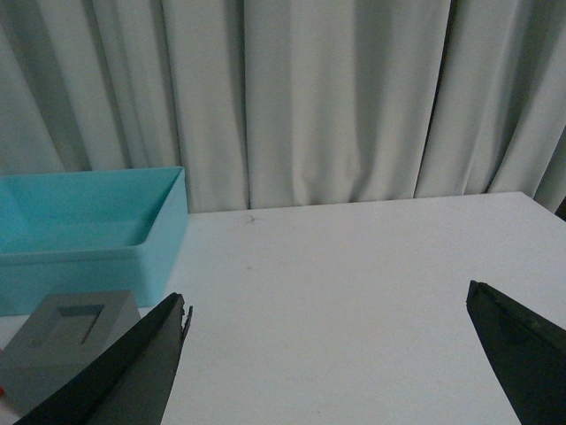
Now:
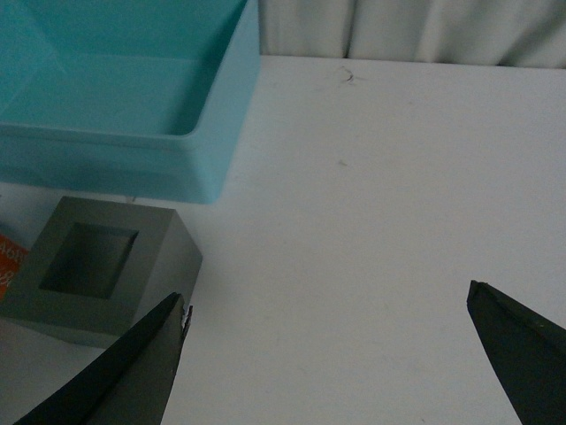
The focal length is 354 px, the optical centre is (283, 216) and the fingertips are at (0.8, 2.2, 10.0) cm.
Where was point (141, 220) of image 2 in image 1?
[106, 297]
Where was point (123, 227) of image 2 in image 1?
[92, 304]
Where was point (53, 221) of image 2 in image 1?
[39, 309]
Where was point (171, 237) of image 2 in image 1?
[127, 307]
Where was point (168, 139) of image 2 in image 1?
[125, 249]
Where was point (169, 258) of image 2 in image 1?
[125, 322]
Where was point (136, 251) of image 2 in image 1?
[101, 318]
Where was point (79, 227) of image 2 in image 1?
[57, 311]
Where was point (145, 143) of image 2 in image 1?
[107, 255]
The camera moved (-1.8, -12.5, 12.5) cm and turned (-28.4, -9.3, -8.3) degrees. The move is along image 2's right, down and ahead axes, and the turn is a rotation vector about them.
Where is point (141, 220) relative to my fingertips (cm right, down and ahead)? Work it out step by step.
Same point in image 1: (106, 297)
Lens distortion: small
Corrected for the turn = (106, 297) rotated by (28.4, 9.3, 8.3) degrees = (173, 97)
Parallax in y = 97 - 220 = -123 px
Pixels from centre = 97 - 216 = -119 px
Depth = (focal length * move down - pixels from centre * move ahead) / parallax = (354 * (-12.5) - (-119) * 12.5) / (-123) = (-4425 - (-1487.5)) / (-123) = -2937.5 / (-123) = 23.9 cm
Right of the camera = (x - centre x) * depth / focal length = (141 - 283) * 23.9 / 354 = -9.6 cm
Down from the camera = (y - centre y) * depth / focal length = (220 - 216) * 23.9 / 354 = 0.3 cm
Offset = (right, down, depth) - fingertips = (-9.6, 0.3, 23.9) - (0.8, 2.2, 10.0) = (-10.4, -1.9, 13.9) cm
Between the fingers? no
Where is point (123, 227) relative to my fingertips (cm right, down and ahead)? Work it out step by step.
Same point in image 1: (92, 304)
Lens distortion: small
Corrected for the turn = (92, 304) rotated by (28.4, 9.3, 8.3) degrees = (161, 102)
Parallax in y = 102 - 227 = -125 px
Pixels from centre = 102 - 216 = -114 px
Depth = (focal length * move down - pixels from centre * move ahead) / parallax = (354 * (-12.5) - (-114) * 12.5) / (-125) = (-4425 - (-1425)) / (-125) = -3000 / (-125) = 24.0 cm
Right of the camera ≈ -11.0 cm
Down from the camera ≈ 0.8 cm
Offset = (right, down, depth) - fingertips = (-11.0, 0.8, 24.0) - (0.8, 2.2, 10.0) = (-11.8, -1.4, 14.0) cm
Between the fingers? no
